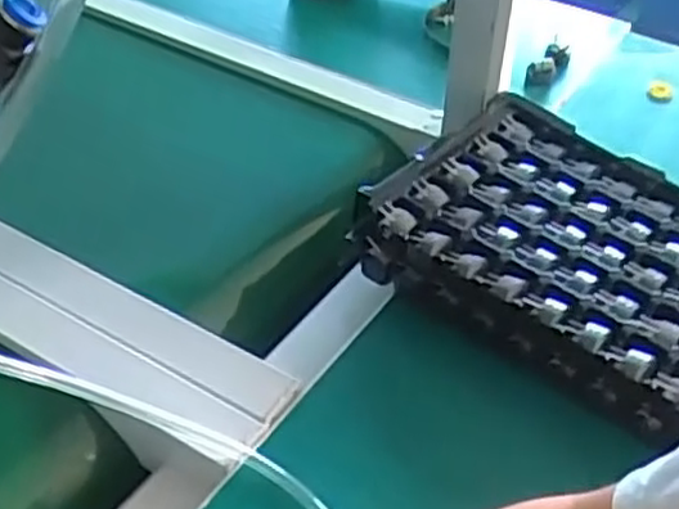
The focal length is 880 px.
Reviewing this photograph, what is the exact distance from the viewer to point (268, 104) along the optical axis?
915mm

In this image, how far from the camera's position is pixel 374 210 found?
648 mm

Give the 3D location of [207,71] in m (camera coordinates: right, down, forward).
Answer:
(-0.139, -0.196, 0.944)

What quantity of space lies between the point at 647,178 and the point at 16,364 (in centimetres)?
47.6

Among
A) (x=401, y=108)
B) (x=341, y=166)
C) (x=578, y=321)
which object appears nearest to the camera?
(x=578, y=321)

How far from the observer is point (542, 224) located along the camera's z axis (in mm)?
639

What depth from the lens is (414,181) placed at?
0.671 meters

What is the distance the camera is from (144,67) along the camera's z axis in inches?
38.71

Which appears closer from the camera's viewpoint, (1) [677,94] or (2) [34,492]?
(2) [34,492]

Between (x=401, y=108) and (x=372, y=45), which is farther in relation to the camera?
(x=372, y=45)

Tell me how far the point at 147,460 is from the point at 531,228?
313 mm

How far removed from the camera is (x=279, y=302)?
0.777 m

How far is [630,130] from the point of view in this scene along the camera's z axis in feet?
2.802

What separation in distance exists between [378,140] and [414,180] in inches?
7.39

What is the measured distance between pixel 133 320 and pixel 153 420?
0.362ft

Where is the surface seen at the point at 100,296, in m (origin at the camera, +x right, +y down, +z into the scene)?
(-0.170, 0.030, 0.643)

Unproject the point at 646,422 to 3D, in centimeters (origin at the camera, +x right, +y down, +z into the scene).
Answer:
(19.3, 10.5, 54.2)

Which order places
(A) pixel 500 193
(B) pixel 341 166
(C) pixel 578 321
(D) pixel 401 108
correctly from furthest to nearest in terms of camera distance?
(B) pixel 341 166 → (D) pixel 401 108 → (A) pixel 500 193 → (C) pixel 578 321

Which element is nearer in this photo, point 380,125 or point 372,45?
point 380,125

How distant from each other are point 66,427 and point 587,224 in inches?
16.35

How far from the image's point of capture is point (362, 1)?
1.020 meters

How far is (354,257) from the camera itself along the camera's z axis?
26.84 inches

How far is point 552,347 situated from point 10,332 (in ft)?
1.200
